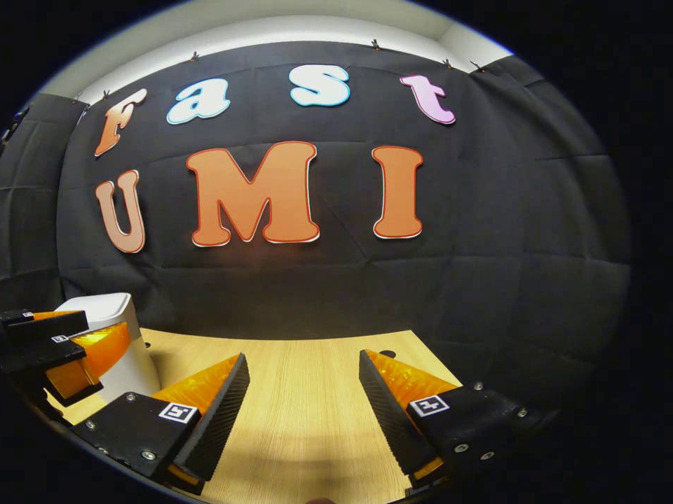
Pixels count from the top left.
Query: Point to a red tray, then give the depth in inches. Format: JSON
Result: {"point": null, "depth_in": null}
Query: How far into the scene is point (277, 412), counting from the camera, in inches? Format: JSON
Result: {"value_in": 13.9}
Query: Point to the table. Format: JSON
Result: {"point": [301, 413]}
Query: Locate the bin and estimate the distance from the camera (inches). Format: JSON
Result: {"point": [130, 375], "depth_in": 9.2}
